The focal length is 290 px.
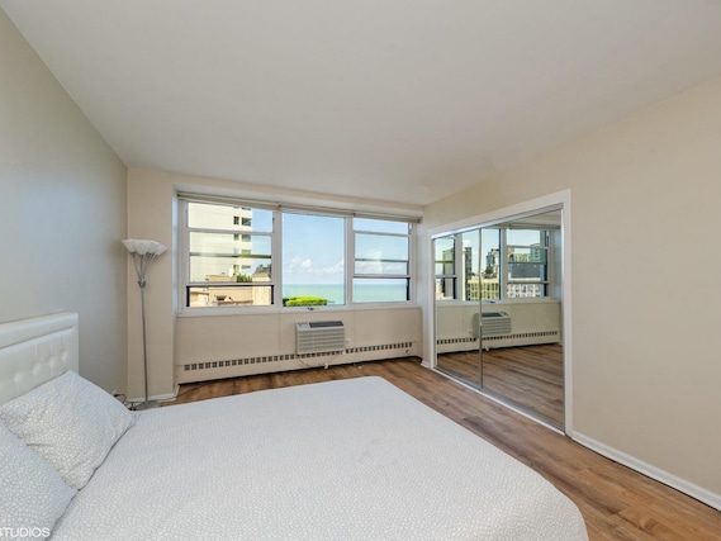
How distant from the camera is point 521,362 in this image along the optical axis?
148 inches

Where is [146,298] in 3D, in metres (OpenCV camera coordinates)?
(-2.26, 0.29, 2.99)

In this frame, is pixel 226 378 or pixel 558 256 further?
pixel 226 378

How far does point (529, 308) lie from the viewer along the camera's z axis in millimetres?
3823

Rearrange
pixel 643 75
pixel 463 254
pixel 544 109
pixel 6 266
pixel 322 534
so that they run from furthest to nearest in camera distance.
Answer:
pixel 463 254 > pixel 544 109 > pixel 643 75 > pixel 6 266 > pixel 322 534

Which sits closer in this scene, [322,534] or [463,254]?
[322,534]

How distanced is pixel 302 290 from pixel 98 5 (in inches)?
133

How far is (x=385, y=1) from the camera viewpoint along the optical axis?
1232mm

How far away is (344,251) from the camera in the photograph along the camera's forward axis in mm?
4510

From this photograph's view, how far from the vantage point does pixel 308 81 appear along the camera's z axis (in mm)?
1714

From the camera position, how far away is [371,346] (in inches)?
176

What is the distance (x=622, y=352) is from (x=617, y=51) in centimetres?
192

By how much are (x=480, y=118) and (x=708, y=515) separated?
106 inches

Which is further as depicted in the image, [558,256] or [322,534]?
[558,256]

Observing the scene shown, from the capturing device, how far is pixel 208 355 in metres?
3.52

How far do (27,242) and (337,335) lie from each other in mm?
3176

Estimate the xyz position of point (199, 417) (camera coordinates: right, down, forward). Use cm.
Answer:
(-91, 83, 161)

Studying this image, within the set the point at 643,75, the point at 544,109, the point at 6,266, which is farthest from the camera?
the point at 544,109

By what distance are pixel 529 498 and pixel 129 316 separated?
353 centimetres

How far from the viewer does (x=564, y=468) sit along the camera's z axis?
2029mm

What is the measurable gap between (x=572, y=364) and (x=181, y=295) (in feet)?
13.7

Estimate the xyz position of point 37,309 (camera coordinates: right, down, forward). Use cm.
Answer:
(-176, 21, 153)

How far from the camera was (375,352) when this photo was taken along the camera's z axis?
4.50m
